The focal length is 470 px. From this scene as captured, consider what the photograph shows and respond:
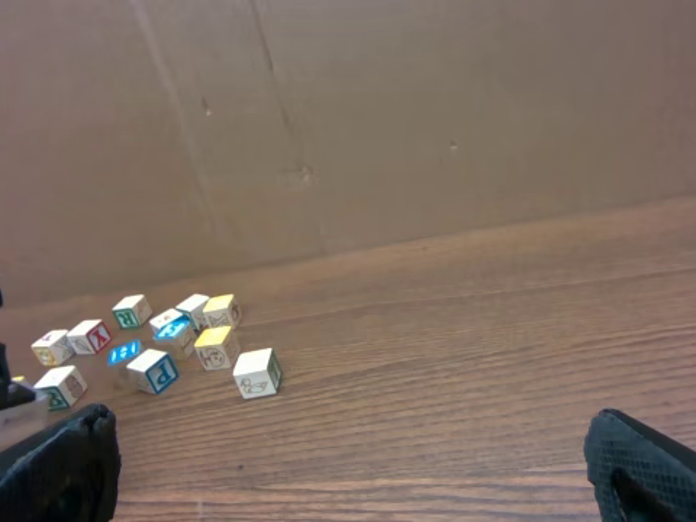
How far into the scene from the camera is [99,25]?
57.6 centimetres

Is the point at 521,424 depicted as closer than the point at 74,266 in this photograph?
Yes

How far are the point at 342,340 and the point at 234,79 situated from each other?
35.0 cm

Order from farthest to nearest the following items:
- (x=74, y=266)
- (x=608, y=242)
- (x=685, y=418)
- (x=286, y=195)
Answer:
(x=74, y=266) → (x=286, y=195) → (x=608, y=242) → (x=685, y=418)

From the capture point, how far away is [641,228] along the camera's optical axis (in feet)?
1.687

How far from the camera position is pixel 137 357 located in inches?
18.75

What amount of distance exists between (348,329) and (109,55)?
456 millimetres

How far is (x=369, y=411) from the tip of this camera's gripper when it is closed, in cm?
28.4

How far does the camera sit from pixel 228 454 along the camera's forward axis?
1.191 feet

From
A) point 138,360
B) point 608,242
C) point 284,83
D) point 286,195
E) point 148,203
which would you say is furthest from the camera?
point 148,203

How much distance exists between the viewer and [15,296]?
2.607 ft

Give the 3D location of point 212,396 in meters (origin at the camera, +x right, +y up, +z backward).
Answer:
(-0.124, -0.124, -0.435)

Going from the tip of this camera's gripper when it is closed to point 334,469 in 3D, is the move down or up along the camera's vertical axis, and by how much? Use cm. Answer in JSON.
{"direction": "down", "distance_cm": 10.9}

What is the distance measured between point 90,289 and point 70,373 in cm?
31.8

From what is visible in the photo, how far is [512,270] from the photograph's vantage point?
50.2 centimetres

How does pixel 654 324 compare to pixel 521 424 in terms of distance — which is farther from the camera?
pixel 654 324

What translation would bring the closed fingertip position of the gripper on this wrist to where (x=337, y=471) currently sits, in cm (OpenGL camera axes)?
(-1.0, -11.0, -22.7)

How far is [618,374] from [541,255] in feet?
0.659

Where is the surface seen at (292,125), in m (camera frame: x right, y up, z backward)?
(-0.070, 0.171, -0.594)

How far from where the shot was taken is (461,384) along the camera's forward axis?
367 mm

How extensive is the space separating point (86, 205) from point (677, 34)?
2.581 ft

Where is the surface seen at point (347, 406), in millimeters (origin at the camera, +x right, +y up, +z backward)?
(0, -117, -378)

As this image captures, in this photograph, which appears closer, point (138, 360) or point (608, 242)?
point (138, 360)

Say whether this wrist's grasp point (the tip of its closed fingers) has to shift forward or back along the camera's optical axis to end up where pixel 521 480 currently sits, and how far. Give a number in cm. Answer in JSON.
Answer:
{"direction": "forward", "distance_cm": 18.5}

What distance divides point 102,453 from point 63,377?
46.0 centimetres

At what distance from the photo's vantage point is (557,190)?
582mm

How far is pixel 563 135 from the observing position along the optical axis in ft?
1.814
